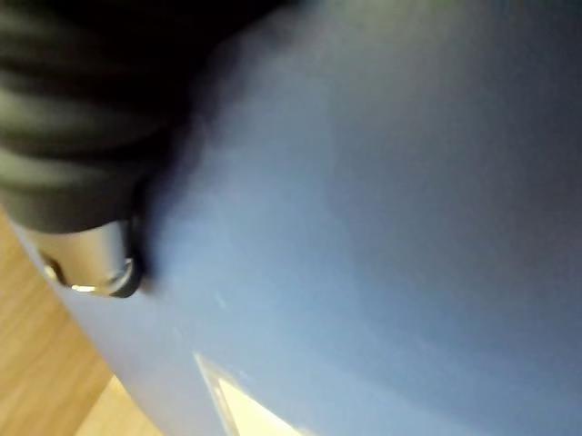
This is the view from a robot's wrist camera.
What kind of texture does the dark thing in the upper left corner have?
It has rounded ridges running across it.
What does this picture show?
It is a blurry close-up of a blue surface with a dark ridged object ending in a metallic part beside it, above a wood-like surface.
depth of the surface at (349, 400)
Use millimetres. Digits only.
72
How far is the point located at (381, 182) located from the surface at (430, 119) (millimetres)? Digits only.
10
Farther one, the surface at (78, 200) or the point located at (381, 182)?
surface at (78, 200)
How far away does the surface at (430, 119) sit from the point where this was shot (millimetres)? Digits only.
36
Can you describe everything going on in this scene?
A smooth blue surface fills most of the blurry close-up view. At the upper left is a dark, ridged object with a shiny metallic part at its lower end. Light brown, wood-like surface shows at the lower left, and a pale, bright patch sits near the bottom.
